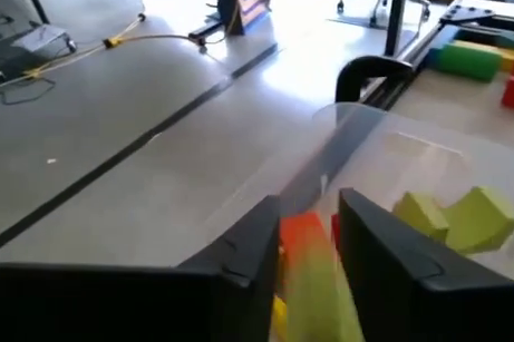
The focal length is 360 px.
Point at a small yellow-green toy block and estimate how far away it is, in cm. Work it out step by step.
Position in the image: (484, 220)
Opposite edges: (461, 199), (496, 248)
Span in pixels = √((496 - 461)² + (248 - 199)²) = 60 px
True span ≈ 3.4 cm
Depth = focal length × true span / span in pixels = 360 × 3.4 / 60 = 20.4 cm
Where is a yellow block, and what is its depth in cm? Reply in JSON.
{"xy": [508, 54], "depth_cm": 41.9}
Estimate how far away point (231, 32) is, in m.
2.742
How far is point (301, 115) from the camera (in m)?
1.847
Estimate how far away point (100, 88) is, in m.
2.226
